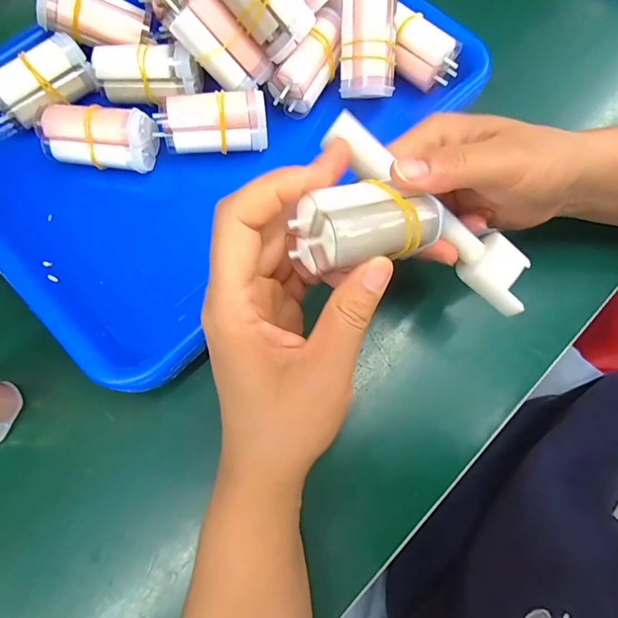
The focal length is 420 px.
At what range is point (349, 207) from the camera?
0.165m

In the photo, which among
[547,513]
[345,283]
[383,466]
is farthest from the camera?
[383,466]

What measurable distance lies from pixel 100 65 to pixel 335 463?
0.294m

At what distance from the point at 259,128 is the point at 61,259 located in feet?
0.491

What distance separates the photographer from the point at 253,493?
168mm

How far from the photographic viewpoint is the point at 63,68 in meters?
0.273

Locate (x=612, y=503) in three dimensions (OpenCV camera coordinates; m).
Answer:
(0.145, 0.093, 0.201)

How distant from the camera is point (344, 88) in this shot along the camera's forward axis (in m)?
0.287

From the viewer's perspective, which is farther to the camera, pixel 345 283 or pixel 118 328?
pixel 118 328

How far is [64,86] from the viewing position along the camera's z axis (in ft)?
0.928

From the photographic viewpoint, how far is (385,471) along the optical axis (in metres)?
0.251

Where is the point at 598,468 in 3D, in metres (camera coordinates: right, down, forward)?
(0.148, 0.082, 0.215)

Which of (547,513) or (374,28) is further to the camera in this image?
(374,28)

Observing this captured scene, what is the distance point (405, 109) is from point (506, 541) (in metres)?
0.281

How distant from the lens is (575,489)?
215 millimetres

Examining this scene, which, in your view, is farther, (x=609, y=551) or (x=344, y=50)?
(x=344, y=50)

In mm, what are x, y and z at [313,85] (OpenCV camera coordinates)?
(3, -155, 291)

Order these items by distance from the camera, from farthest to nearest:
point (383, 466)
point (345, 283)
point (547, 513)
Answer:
point (383, 466) → point (547, 513) → point (345, 283)

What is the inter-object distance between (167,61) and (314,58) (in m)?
0.097

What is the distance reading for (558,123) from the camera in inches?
19.07

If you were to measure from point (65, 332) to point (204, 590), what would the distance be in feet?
0.480

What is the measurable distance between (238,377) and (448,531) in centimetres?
26.4

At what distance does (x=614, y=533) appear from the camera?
0.625 feet
